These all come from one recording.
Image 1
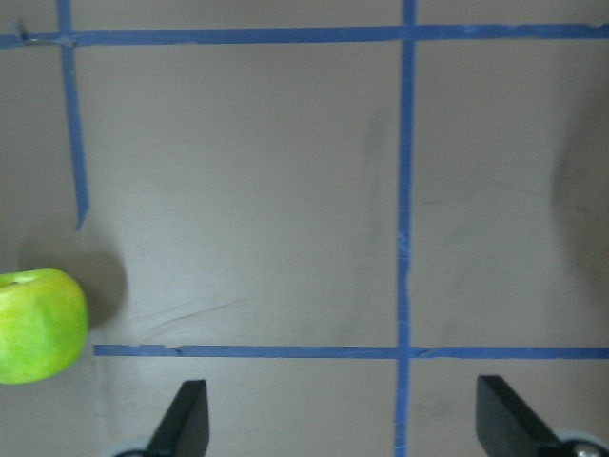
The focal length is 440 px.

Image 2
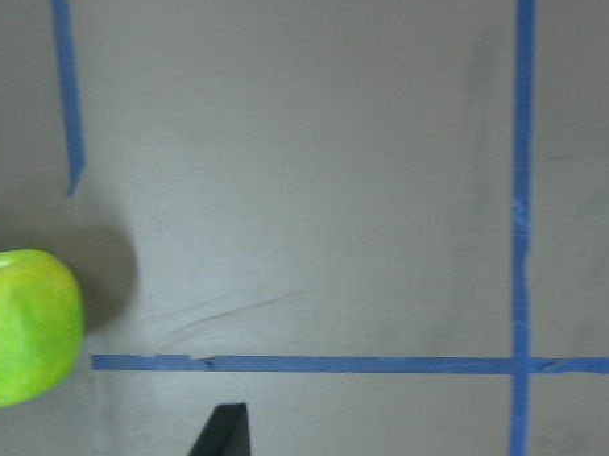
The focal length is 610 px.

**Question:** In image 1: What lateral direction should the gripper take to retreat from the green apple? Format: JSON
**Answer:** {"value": "right"}

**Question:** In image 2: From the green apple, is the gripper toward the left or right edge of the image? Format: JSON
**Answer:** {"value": "right"}

